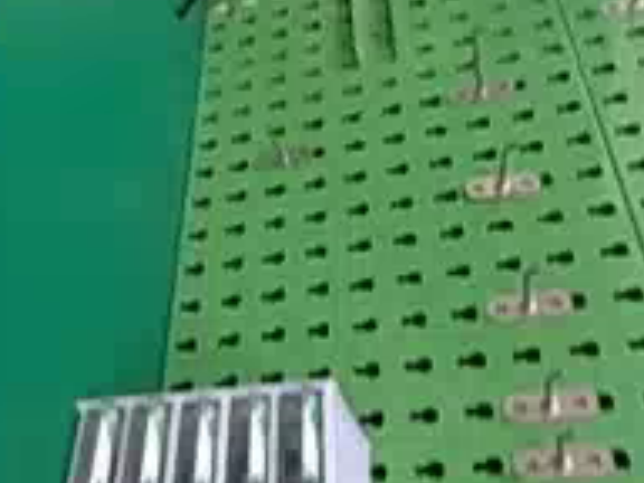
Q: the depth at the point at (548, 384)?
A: 685 mm.
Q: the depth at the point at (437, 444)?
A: 678 mm.
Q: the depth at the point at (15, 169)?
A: 564 mm.
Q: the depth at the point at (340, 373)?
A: 736 mm.
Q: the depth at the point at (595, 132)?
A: 826 mm.
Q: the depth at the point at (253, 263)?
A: 838 mm.
